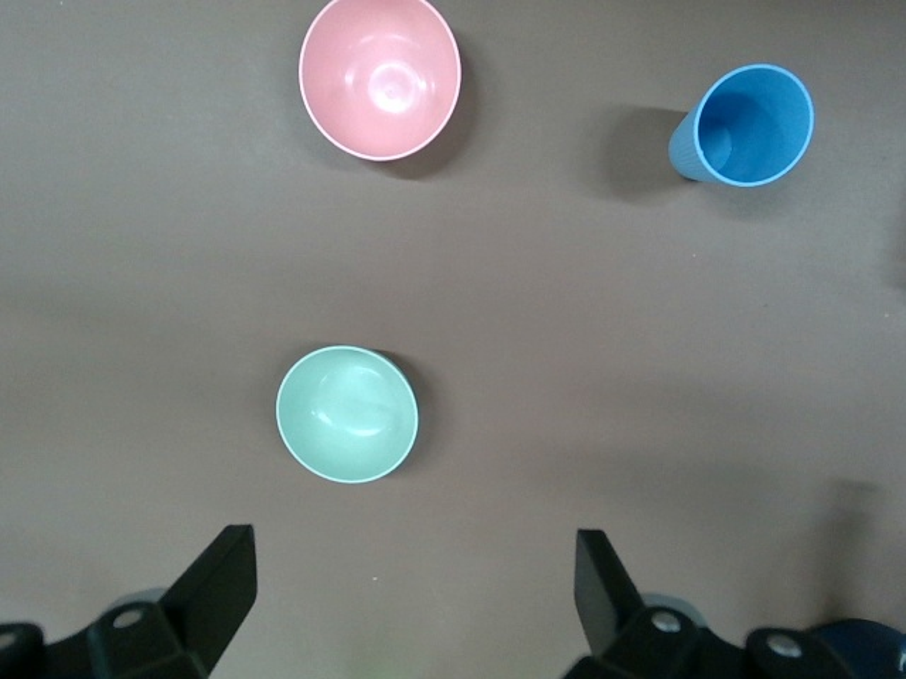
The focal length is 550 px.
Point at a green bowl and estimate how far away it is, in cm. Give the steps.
Location: (347, 409)
Edge pixels: (315, 351), (378, 477)
Span in pixels = sqrt((378 - 315)**2 + (477 - 351)**2) = 141 px
Physical span ~ 13.8 cm
Depth = focal length * physical span / span in pixels = 550 * 13.8 / 141 = 53.8 cm
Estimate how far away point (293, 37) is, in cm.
49.7
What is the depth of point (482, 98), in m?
0.496
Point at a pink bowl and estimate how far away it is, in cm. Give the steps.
Location: (378, 62)
Edge pixels: (300, 80), (460, 80)
Span in pixels = 460 - 300 = 160 px
Physical span ~ 13.6 cm
Depth = focal length * physical span / span in pixels = 550 * 13.6 / 160 = 46.8 cm
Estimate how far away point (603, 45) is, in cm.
48.0
